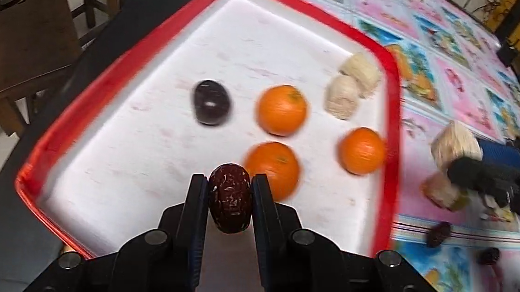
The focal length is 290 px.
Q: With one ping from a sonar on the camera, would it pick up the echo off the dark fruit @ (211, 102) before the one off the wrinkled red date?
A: No
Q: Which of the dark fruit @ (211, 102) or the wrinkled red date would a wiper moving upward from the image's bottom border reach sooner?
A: The wrinkled red date
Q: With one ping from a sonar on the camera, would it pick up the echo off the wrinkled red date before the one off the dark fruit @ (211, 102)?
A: Yes
